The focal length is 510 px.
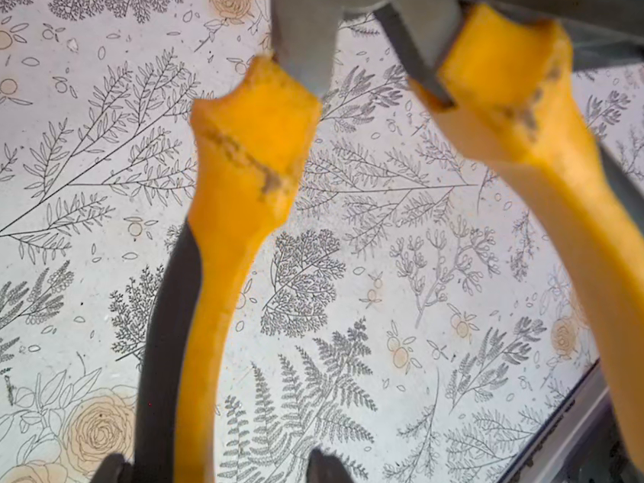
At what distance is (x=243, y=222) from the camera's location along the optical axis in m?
0.07

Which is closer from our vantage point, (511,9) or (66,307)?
(511,9)

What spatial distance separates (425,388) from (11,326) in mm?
251

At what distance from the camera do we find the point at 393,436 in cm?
34.2

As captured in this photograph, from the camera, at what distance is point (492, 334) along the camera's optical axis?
0.39m

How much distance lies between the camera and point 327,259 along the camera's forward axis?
0.32 m

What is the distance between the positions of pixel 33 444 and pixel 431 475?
9.43 inches

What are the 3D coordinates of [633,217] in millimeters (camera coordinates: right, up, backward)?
(43, 4, -80)

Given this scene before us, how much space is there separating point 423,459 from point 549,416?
0.391ft

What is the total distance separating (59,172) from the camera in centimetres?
24.2

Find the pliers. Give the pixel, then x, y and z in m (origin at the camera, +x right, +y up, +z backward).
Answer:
(253, 183), at (-0.010, 0.008, -0.072)

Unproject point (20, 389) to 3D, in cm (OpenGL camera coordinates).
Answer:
(-14.3, -6.5, -23.0)

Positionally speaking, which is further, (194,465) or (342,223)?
(342,223)

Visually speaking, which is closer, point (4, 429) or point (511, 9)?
point (511, 9)

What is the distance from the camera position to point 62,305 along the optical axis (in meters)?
0.24

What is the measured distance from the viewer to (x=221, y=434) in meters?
0.28

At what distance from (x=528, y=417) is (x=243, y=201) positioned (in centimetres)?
38.4

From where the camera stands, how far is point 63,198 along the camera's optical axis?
0.796ft
